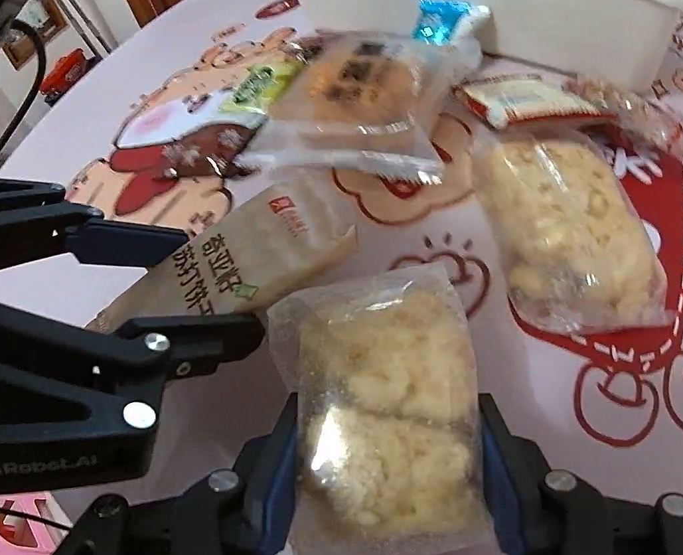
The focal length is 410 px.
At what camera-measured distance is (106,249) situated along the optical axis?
147mm

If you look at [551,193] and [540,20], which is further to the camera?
[540,20]

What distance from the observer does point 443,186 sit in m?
0.198

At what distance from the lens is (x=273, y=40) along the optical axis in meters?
0.338

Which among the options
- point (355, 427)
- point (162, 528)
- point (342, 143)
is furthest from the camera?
point (342, 143)

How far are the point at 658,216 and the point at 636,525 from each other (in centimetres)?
17.3

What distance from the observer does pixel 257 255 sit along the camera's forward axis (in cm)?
15.2

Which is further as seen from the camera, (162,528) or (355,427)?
(355,427)

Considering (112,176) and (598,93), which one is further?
(112,176)

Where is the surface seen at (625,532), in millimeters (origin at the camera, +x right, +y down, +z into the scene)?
(52, 48, 51)

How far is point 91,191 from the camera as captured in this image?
28.2cm

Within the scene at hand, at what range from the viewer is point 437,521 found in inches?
3.10

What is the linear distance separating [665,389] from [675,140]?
0.125 m

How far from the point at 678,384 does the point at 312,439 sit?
0.148 meters

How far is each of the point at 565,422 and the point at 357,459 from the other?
0.300ft

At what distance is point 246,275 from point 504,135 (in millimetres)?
130

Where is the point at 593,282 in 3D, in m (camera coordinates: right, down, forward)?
(0.092, 0.001, 0.128)

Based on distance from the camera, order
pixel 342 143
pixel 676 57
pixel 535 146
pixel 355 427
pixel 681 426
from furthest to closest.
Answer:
1. pixel 676 57
2. pixel 342 143
3. pixel 535 146
4. pixel 681 426
5. pixel 355 427

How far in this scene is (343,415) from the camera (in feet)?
0.312

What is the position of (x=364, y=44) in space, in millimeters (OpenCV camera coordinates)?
(9, -134, 206)

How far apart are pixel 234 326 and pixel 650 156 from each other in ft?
0.784

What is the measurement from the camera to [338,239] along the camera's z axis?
0.146 m

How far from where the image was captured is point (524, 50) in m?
0.234
